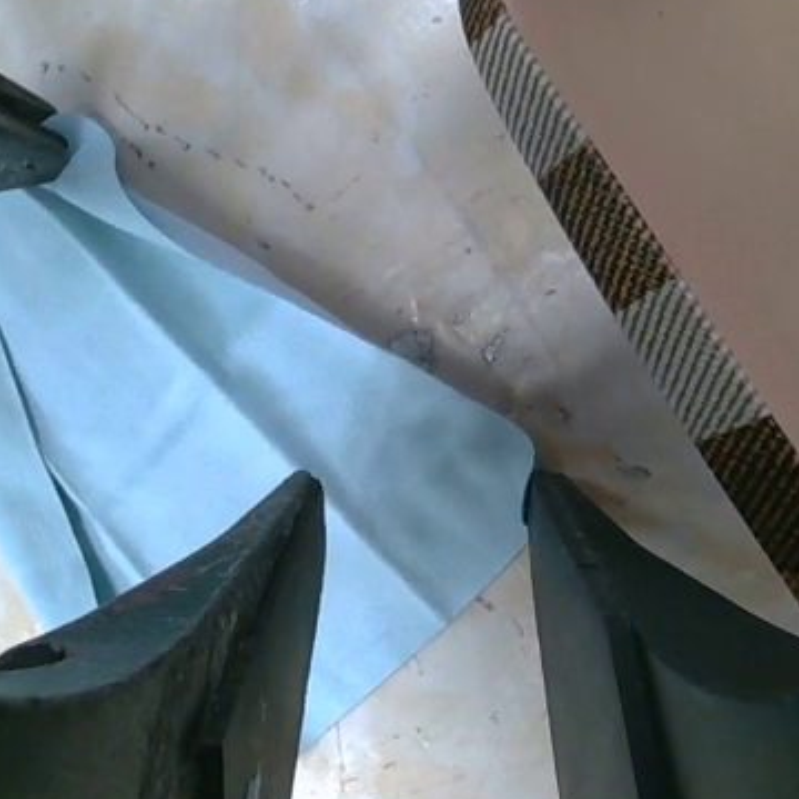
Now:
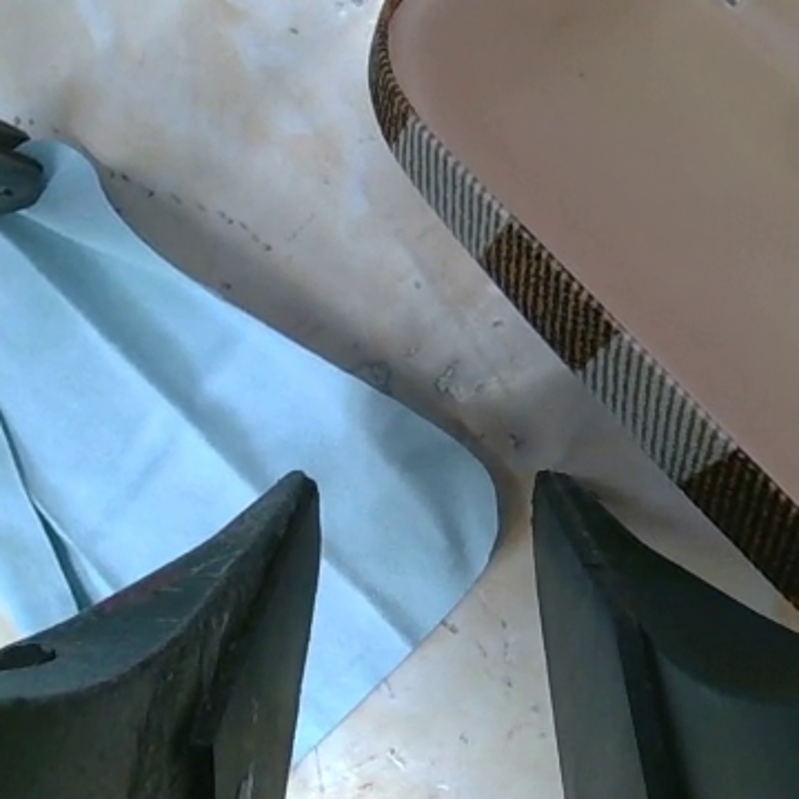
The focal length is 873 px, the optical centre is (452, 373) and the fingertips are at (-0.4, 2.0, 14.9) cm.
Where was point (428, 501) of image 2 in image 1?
[466, 475]
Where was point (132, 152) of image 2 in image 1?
[168, 103]
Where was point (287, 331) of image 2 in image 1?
[322, 298]
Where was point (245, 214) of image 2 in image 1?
[287, 171]
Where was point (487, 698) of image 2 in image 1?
[521, 677]
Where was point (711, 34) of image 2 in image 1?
out of view
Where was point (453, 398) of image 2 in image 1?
[501, 368]
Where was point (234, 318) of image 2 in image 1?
[268, 281]
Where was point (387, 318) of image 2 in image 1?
[434, 284]
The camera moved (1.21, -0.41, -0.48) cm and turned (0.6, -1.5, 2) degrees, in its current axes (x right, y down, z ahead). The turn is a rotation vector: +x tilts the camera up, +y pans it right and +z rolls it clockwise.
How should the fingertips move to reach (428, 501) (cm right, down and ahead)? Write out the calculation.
Same point in image 1: (466, 475)
Lens distortion: small
With the camera's turn undone = (466, 475) rotated by (-0.6, 1.5, -2) degrees = (493, 483)
Parallax in x = 493 - 428 = 65 px
Pixels from centre = 493 - 452 = 41 px
Depth = (focal length * move right - pixels from centre * move ahead) / parallax = (873 * 1.21 - 41 * (-0.48)) / 65 = (1056.33 - (-19.68)) / 65 = 1076.01 / 65 = 16.6 cm
Right of the camera = (x - centre x) * depth / focal length = (428 - 452) * 16.6 / 873 = -0.5 cm
Down from the camera = (y - centre y) * depth / focal length = (501 - 373) * 16.6 / 873 = 2.4 cm
Offset = (right, down, depth) - fingertips = (-0.5, 2.4, 16.6) - (-0.4, 2.0, 14.9) = (-0.1, 0.4, 1.7) cm
Between the fingers? maybe
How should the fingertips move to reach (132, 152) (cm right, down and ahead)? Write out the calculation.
Same point in image 1: (168, 103)
Lens distortion: small
With the camera's turn undone = (168, 103) rotated by (-0.6, 1.5, -2) degrees = (185, 125)
Parallax in x = 185 - 132 = 53 px
Pixels from centre = 185 - 452 = -267 px
Depth = (focal length * move right - pixels from centre * move ahead) / parallax = (873 * 1.21 - (-267) * (-0.48)) / 53 = (1056.33 - 128.16) / 53 = 928.17 / 53 = 17.5 cm
Right of the camera = (x - centre x) * depth / focal length = (132 - 452) * 17.5 / 873 = -6.4 cm
Down from the camera = (y - centre y) * depth / focal length = (152 - 373) * 17.5 / 873 = -4.4 cm
Offset = (right, down, depth) - fingertips = (-6.4, -4.4, 17.5) - (-0.4, 2.0, 14.9) = (-6.0, -6.4, 2.6) cm
Between the fingers? no
